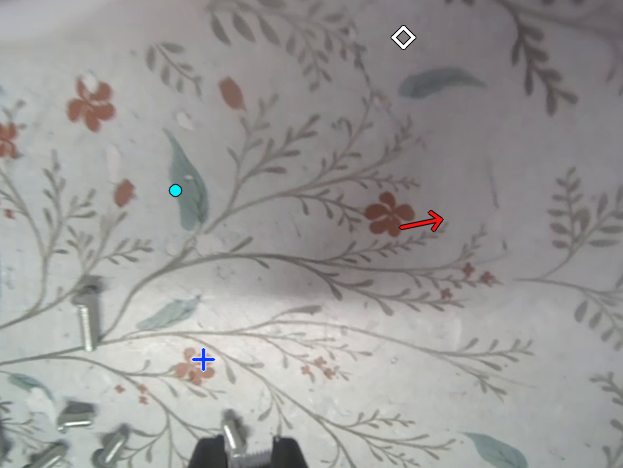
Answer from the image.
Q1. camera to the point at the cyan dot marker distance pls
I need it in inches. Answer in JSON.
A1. {"result_in": 4.9}

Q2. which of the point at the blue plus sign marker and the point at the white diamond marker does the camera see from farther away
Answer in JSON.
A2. {"result": "point at the blue plus sign marker"}

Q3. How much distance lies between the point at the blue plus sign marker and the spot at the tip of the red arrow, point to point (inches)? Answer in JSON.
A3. {"result_in": 3.8}

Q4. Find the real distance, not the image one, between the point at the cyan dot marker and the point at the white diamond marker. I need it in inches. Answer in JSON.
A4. {"result_in": 3.3}

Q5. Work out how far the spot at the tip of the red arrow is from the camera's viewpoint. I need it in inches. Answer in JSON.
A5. {"result_in": 5.2}

